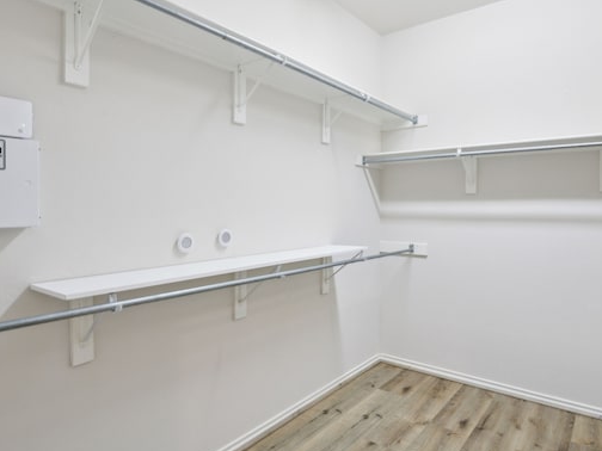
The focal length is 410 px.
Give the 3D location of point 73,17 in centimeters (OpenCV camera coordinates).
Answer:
(-79, -72, 140)

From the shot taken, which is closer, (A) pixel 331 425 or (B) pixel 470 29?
(A) pixel 331 425

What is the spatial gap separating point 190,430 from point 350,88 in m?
1.90

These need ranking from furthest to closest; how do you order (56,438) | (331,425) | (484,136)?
(484,136)
(331,425)
(56,438)

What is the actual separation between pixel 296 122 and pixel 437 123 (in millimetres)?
1182

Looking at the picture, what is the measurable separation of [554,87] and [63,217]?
2.74 meters

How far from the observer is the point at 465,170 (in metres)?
2.79

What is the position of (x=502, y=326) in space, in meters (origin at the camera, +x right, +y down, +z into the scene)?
(1.34, 0.67, 2.73)

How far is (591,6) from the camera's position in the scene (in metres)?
2.36

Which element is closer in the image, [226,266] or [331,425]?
[226,266]

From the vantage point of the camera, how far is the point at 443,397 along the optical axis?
2664 mm

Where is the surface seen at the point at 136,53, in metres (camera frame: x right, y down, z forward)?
(-0.65, -0.68, 1.60)

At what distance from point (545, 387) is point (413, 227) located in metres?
1.31

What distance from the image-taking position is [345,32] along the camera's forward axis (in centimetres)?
280

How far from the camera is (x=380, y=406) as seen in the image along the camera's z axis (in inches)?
100

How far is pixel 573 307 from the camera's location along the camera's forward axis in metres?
2.49

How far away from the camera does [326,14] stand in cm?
261

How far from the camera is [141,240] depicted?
1.64 meters

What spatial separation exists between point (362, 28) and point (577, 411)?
2.88 metres

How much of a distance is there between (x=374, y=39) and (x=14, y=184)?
8.86 ft

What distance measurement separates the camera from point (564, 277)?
2509mm

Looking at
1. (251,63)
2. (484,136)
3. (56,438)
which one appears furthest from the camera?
(484,136)
